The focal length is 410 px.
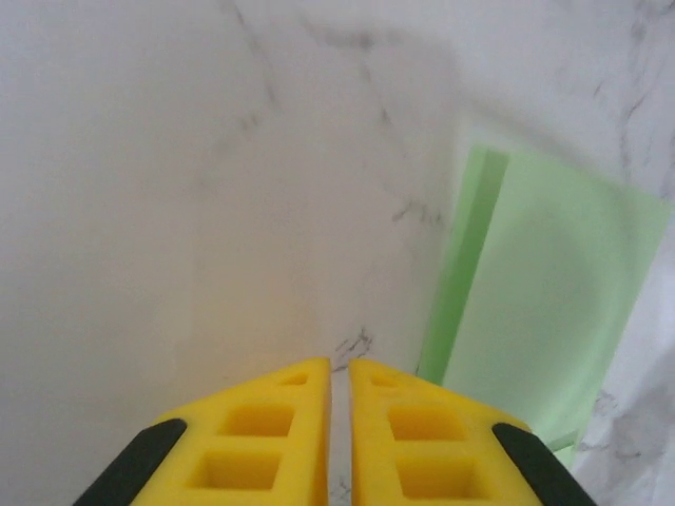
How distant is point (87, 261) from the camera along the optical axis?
0.230 feet

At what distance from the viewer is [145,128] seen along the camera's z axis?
0.069m

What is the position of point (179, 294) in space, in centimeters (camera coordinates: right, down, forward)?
(-3.0, 0.8, 7.9)

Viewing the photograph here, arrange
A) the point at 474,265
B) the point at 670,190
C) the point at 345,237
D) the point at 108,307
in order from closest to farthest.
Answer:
the point at 108,307 → the point at 345,237 → the point at 474,265 → the point at 670,190

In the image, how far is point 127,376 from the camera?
0.255 ft

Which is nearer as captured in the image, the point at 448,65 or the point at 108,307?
the point at 108,307

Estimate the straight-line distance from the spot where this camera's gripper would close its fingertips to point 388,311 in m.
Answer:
0.022

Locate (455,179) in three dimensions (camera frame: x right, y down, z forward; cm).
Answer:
(3.0, -1.8, 10.6)

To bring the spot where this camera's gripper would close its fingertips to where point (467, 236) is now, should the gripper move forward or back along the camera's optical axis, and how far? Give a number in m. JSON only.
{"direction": "forward", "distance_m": 0.018}

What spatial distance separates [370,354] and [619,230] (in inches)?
4.37

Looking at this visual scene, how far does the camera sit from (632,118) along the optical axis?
0.451 ft

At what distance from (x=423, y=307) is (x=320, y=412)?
52mm

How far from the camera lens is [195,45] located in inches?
2.76

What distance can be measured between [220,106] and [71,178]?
0.028 metres

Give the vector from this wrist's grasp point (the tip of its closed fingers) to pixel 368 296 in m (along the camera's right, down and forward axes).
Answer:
(0.007, -0.019, 0.006)

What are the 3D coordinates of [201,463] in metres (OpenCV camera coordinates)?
(-0.019, 0.029, 0.057)

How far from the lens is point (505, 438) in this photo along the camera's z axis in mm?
60

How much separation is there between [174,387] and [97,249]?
0.032 metres

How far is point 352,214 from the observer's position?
93mm

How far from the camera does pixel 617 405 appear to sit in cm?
18.5

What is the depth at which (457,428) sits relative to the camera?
0.216 feet

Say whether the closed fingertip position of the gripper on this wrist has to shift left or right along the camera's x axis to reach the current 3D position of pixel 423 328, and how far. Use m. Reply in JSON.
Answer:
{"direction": "right", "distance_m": 0.023}

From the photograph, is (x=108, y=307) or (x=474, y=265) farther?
(x=474, y=265)

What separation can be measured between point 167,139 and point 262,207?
0.070 feet

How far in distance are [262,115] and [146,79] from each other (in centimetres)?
2.1

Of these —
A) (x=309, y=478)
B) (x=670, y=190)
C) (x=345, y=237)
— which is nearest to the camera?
(x=309, y=478)
